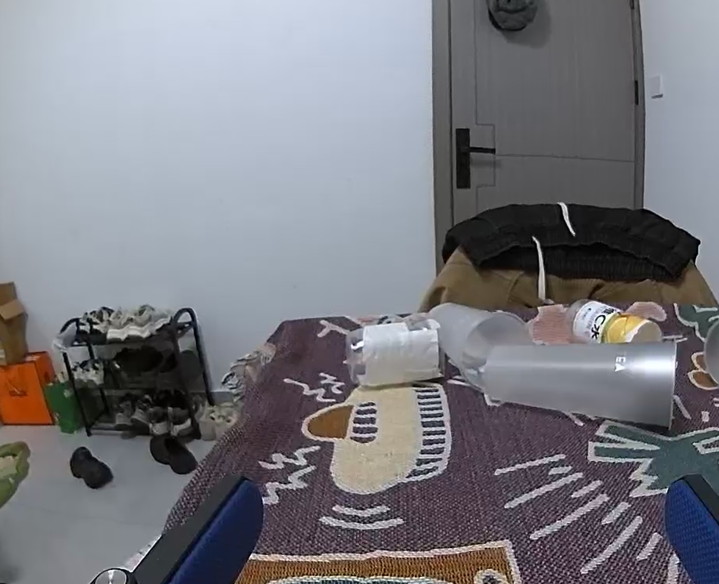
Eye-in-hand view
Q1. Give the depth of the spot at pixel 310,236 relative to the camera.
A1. Estimated at 76.1 inches.

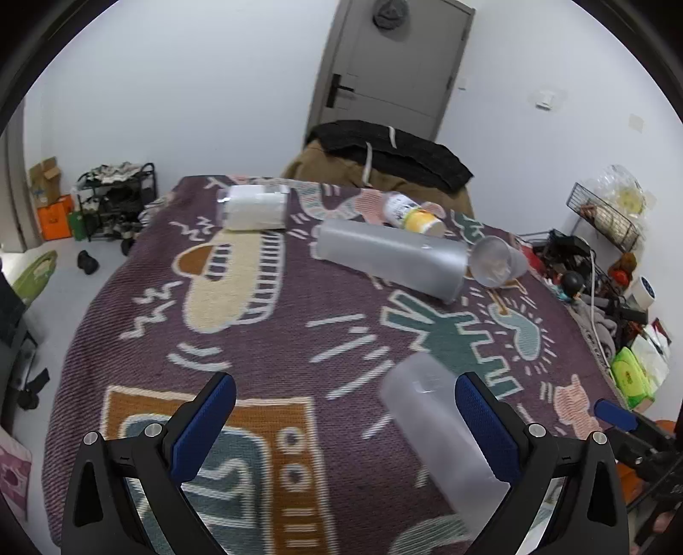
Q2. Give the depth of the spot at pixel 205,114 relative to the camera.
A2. Estimated at 46.3 inches.

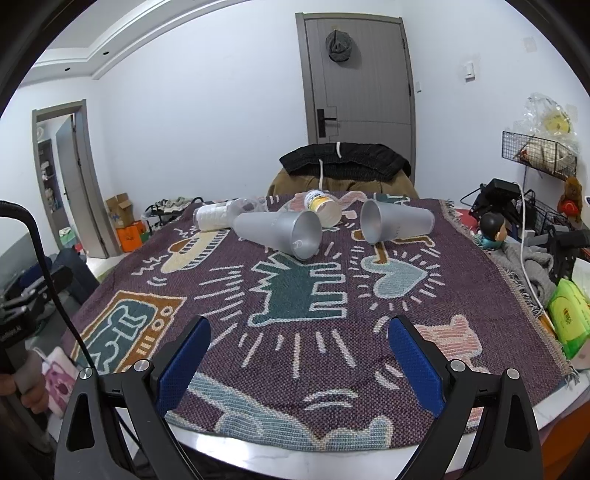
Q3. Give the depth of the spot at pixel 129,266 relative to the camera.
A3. Estimated at 15.9 inches.

